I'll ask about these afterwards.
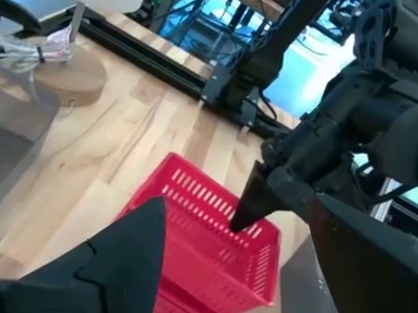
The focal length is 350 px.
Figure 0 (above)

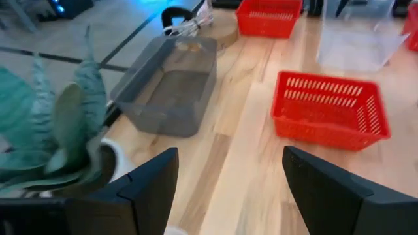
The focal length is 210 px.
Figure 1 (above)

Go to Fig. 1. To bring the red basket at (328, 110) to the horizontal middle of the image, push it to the left.
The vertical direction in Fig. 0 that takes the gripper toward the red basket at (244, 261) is down.
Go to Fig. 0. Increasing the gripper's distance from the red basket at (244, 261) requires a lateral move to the left.
